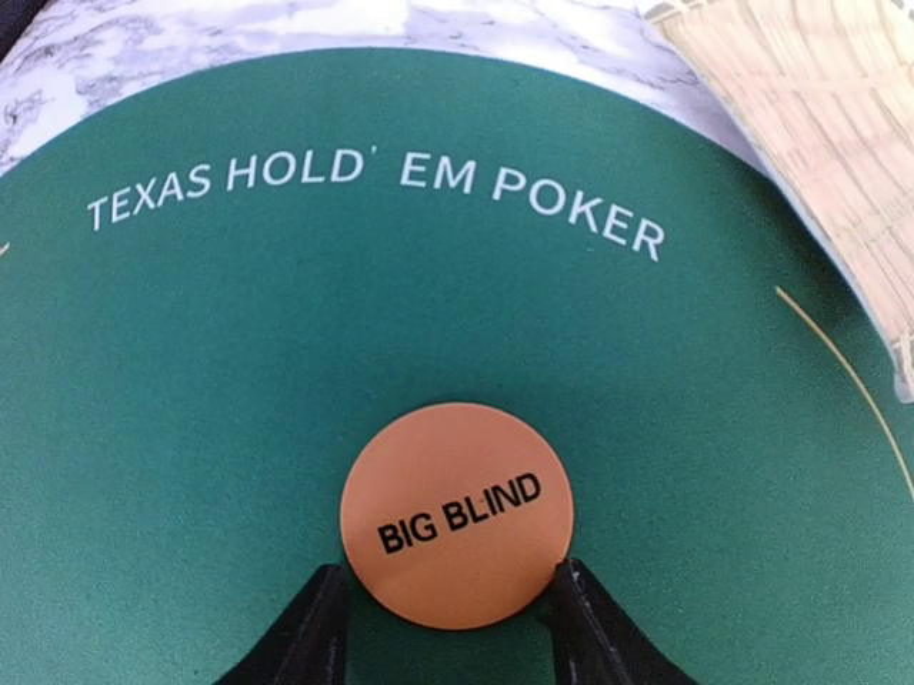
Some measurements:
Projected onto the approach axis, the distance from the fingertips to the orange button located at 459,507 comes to 10 mm.
